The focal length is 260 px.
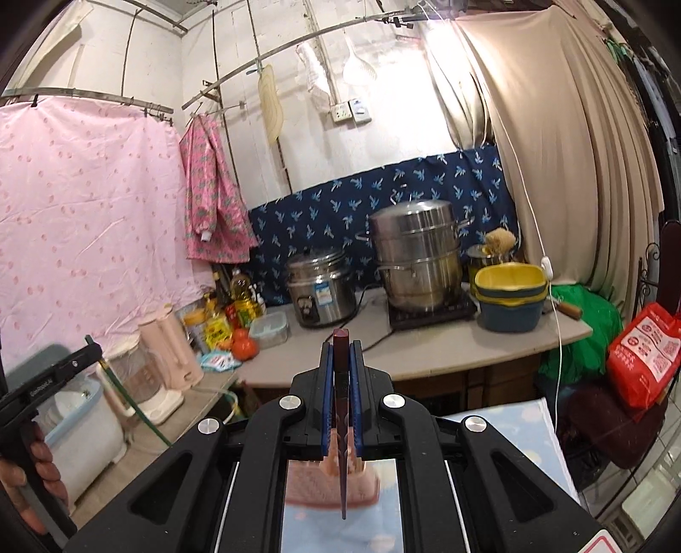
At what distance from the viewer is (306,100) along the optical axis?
104.9cm

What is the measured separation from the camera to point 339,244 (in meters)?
1.141

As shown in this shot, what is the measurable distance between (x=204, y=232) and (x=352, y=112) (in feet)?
2.757

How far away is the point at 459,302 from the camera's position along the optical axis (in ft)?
2.554

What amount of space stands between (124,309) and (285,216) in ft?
2.594

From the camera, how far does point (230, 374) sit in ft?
2.358

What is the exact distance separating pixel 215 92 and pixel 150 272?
1.048 meters

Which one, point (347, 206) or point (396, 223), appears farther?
point (347, 206)

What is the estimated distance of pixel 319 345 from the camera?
0.841 metres

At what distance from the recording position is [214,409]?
2.215 ft

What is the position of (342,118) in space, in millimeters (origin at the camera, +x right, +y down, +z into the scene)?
(-1, -762, 1027)

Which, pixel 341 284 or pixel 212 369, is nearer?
pixel 212 369

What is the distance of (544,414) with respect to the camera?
35.6 centimetres

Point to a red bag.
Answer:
[647,353]

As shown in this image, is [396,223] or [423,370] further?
[396,223]

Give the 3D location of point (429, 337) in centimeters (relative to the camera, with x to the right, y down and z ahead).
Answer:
(25.2, 14.8, 72.9)

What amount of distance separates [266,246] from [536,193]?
1.195 metres

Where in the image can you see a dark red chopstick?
(341, 425)

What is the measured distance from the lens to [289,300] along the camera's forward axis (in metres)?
1.337
